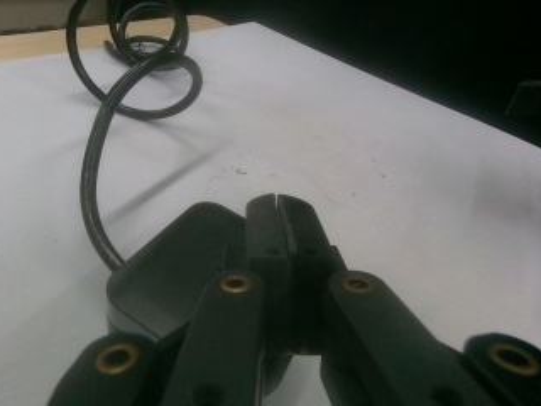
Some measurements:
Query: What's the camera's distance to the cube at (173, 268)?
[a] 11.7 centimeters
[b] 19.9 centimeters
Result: [a] 11.7 centimeters
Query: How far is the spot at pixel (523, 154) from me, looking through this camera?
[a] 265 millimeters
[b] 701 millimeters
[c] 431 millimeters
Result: [c] 431 millimeters
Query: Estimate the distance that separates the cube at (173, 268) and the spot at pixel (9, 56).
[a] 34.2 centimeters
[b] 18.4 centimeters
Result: [a] 34.2 centimeters
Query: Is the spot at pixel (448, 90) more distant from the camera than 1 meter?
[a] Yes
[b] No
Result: [b] No
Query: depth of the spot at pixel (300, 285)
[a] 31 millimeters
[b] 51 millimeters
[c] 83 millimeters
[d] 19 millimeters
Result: [c] 83 millimeters
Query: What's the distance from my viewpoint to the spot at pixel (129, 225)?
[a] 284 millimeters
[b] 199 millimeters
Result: [b] 199 millimeters
